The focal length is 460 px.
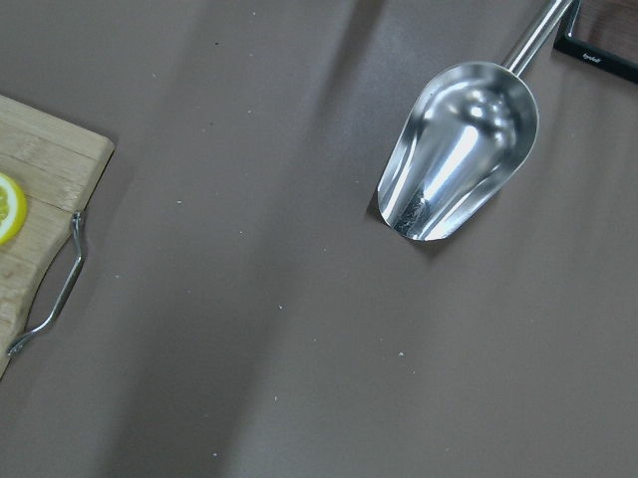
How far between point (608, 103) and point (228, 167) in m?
0.347

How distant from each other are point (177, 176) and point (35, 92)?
138 mm

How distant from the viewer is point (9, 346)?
33.7cm

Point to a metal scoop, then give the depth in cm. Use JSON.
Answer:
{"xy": [458, 165], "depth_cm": 36.7}

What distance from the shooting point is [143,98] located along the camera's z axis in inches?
15.23

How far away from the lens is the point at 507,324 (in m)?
0.381

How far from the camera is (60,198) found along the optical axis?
351mm

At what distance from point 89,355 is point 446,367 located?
0.279 metres

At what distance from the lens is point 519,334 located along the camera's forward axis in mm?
380

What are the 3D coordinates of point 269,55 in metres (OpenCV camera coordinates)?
(-0.044, -0.159, 0.402)

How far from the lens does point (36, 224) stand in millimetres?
347

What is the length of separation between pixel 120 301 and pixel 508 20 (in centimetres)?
42.1

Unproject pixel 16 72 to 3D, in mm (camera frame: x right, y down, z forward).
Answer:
(-253, -138, 382)

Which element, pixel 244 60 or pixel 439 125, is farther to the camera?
pixel 244 60

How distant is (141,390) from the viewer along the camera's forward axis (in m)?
0.351

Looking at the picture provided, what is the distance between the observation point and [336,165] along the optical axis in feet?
1.283

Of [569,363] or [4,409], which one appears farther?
[569,363]
